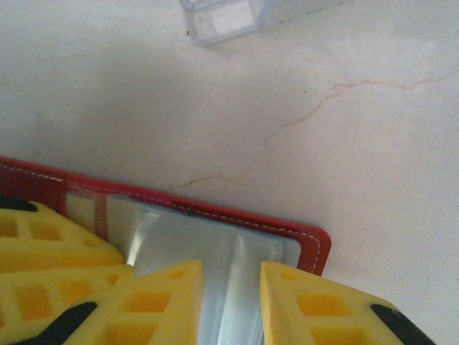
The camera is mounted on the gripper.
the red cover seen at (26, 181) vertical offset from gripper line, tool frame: up 20 millimetres
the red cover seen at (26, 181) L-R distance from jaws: left 82 millimetres
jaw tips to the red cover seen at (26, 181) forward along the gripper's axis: 27 millimetres
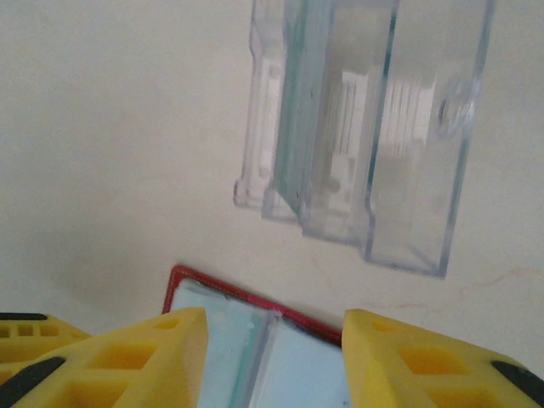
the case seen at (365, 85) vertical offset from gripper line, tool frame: up 47 millimetres
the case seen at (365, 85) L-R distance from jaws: right 52 millimetres
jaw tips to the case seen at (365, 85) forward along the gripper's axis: 131 millimetres
